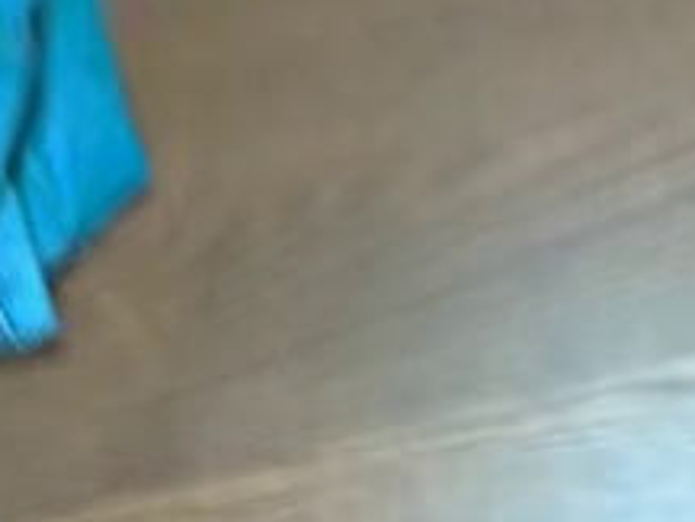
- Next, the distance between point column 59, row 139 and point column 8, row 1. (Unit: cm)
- 6.7 centimetres
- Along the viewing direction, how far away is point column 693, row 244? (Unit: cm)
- 44.8 centimetres.
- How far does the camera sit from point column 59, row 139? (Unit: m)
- Approximately 0.498 metres.
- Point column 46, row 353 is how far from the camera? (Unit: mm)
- Depth: 473 millimetres.
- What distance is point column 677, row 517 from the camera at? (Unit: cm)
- The camera is 40.0 centimetres from point column 677, row 517.
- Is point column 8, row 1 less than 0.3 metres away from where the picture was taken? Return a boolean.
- false
